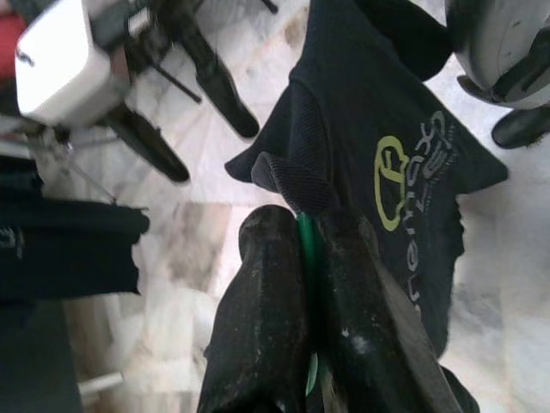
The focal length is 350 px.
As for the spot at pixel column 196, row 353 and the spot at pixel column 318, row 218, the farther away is the spot at pixel column 196, row 353.
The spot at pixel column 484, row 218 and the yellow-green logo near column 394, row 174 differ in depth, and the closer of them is the yellow-green logo near column 394, row 174.
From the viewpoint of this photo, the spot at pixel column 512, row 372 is sixty-four centimetres away.
